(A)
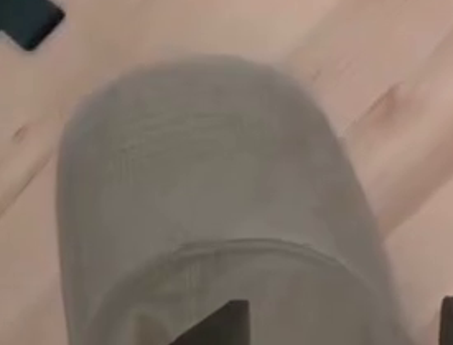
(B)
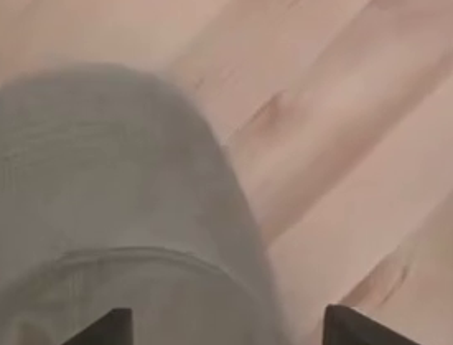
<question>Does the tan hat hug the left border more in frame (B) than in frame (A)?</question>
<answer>yes</answer>
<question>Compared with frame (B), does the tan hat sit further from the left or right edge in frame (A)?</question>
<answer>left</answer>
